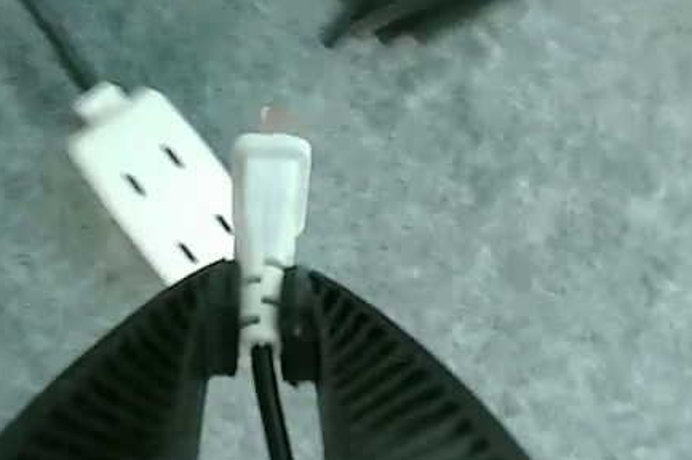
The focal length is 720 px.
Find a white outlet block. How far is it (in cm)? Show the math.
Position in the image: (162, 182)
Edges: (110, 211), (204, 141)
Apparent span = sqrt((204 - 110)^2 + (211 - 141)^2) = 117 px
Actual span: about 2.9 cm
Distance = focal length * actual span / apparent span = 720 * 2.9 / 117 = 17.8 cm
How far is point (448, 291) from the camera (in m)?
0.212
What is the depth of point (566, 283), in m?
0.217
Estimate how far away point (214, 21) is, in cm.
20.7
